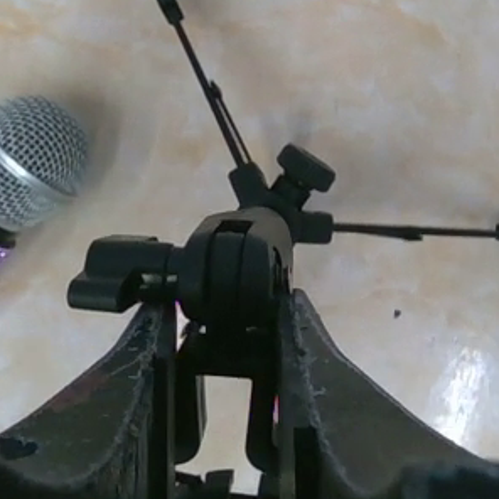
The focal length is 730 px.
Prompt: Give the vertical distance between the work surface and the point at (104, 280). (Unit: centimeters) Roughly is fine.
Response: 19 cm

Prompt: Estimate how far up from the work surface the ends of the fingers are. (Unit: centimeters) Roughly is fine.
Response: 17 cm

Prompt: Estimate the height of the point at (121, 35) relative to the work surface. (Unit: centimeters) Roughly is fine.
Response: 0 cm

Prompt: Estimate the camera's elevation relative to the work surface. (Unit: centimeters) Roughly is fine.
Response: 32 cm

